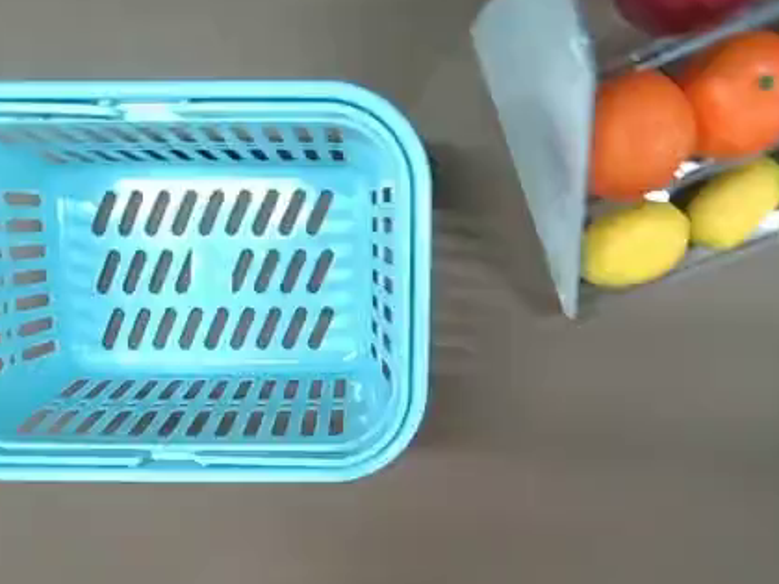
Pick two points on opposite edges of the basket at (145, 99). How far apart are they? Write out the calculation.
True size ≈ 23.3 cm
Opposite edges: (157, 82), (157, 482)
Apparent size = 482 − 82 = 400 px
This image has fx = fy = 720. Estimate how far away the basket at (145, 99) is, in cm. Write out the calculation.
Distance from the camera = focal length × true size / apparent size = 720 × 23.3 / 400 = 41.9 cm
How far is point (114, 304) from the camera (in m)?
0.600
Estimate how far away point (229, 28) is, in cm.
55.0
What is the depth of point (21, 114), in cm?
40.6
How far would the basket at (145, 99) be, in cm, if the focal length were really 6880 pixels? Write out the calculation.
Distance from the camera = focal length × true size / apparent size = 6880 × 23.3 / 400 = 400.8 cm
